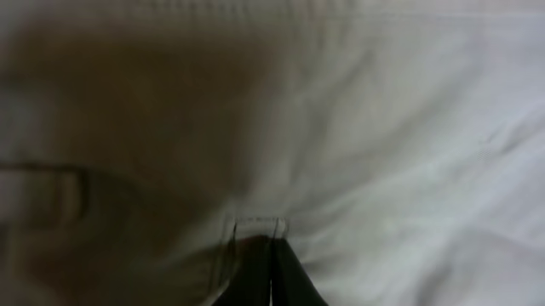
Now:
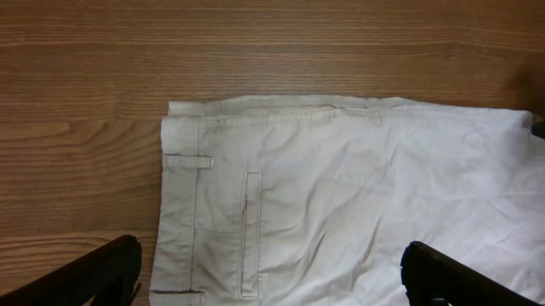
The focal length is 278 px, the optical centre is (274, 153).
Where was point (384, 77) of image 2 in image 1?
out of view
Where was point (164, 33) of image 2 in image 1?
out of view
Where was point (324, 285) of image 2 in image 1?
out of view
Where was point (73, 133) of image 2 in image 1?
out of view
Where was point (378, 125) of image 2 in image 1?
out of view
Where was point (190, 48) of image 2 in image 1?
out of view
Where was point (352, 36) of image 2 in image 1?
out of view
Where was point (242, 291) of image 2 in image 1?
out of view
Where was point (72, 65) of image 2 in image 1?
out of view
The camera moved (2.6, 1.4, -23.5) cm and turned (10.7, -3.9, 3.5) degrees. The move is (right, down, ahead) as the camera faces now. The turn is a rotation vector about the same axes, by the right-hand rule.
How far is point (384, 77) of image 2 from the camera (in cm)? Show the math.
Match in image 1: out of view, so can't triangulate
Depth ~ 36.5 cm
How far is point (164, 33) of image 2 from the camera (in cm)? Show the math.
Match in image 1: out of view, so can't triangulate
Depth ~ 32.3 cm
